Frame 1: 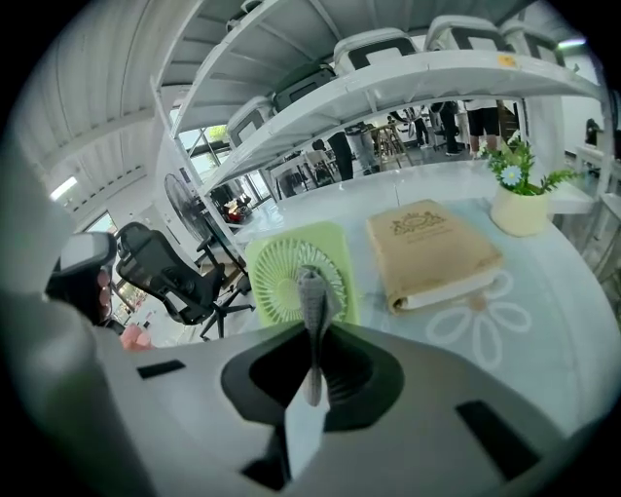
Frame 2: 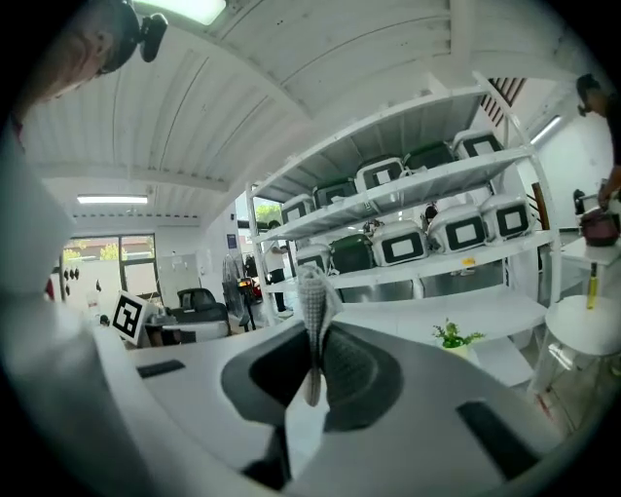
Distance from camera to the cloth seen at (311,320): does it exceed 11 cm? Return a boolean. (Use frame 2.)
false
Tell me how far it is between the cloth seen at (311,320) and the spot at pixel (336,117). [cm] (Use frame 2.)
196.9 cm
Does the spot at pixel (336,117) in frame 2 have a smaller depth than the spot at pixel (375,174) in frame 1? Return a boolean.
false
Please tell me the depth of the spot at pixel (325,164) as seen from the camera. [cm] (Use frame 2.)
103.8 cm
